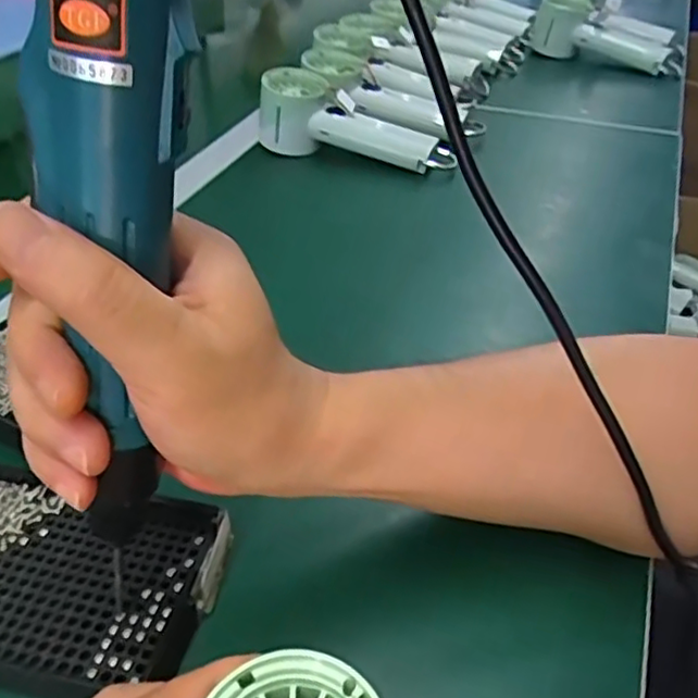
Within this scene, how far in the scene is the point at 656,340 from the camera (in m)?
0.309

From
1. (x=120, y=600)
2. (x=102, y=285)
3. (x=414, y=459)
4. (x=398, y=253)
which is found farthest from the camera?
(x=398, y=253)

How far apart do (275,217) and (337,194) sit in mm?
92

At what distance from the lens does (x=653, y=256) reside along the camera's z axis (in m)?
0.541

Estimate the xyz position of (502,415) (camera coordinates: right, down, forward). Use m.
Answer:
(0.061, 0.027, 0.273)

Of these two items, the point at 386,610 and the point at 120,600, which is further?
the point at 386,610

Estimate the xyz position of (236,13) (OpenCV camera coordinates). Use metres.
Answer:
(-0.376, -1.121, 2.285)

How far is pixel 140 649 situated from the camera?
0.899 feet

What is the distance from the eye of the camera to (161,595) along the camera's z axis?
11.47 inches

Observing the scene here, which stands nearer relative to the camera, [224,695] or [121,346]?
[121,346]

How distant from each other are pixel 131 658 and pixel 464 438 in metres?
0.158

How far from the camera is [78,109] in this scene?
7.18 inches

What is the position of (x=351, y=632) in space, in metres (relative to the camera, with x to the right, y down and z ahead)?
(0.001, 0.143, 0.344)

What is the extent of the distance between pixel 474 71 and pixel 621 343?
0.557 meters

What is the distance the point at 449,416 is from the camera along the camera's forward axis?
264 mm

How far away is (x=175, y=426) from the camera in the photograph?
0.680 feet

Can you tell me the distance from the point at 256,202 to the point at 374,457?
0.547m

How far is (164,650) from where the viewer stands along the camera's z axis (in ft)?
0.900

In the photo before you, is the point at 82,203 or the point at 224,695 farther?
the point at 224,695

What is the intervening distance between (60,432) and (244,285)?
74 mm

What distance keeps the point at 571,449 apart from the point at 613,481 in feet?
0.074

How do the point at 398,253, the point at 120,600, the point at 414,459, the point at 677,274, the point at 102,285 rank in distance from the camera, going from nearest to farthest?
the point at 102,285
the point at 414,459
the point at 120,600
the point at 398,253
the point at 677,274

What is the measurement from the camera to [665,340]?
309 mm
